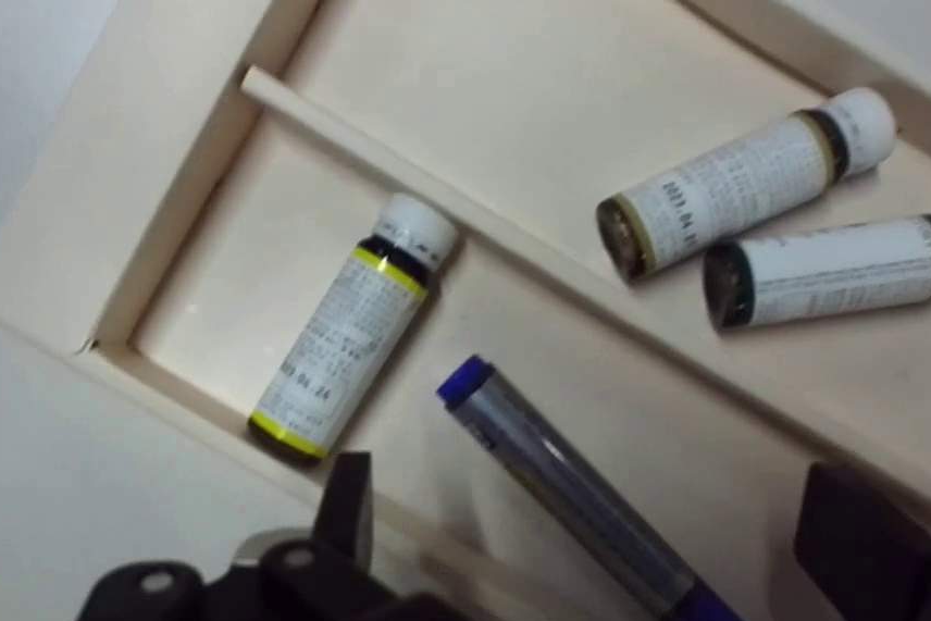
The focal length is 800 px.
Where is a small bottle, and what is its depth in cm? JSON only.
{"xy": [349, 331], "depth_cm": 21.1}
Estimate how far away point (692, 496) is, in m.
0.236
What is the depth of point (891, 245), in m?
0.210
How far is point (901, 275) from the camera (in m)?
0.210
